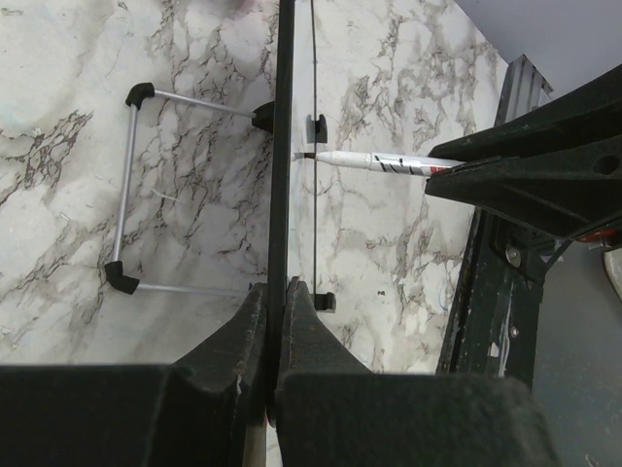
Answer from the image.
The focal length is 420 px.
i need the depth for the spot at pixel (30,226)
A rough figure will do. 25 cm
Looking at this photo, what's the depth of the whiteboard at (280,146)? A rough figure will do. 13 cm
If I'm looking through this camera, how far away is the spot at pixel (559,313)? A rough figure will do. 57 cm
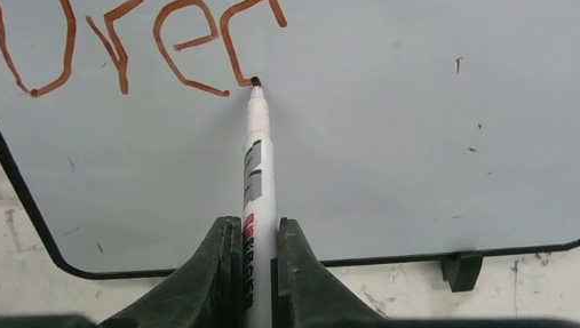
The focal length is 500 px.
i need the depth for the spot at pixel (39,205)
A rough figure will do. 24 cm
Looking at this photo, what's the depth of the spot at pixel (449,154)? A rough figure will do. 23 cm
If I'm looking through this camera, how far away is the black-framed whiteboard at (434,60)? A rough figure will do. 20 cm
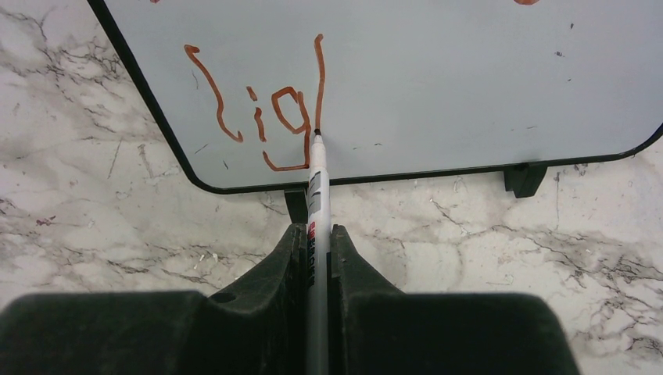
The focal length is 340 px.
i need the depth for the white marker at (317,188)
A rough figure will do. 16 cm
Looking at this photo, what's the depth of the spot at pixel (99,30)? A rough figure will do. 25 cm
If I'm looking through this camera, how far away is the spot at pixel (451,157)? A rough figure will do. 21 cm
